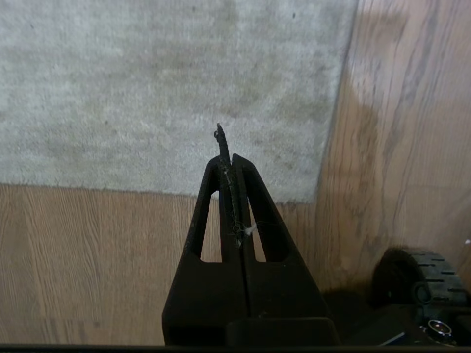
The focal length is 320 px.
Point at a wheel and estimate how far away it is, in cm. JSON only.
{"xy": [416, 278], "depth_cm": 45.9}
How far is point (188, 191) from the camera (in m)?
0.513
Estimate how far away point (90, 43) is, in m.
0.443
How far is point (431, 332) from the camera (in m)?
0.360
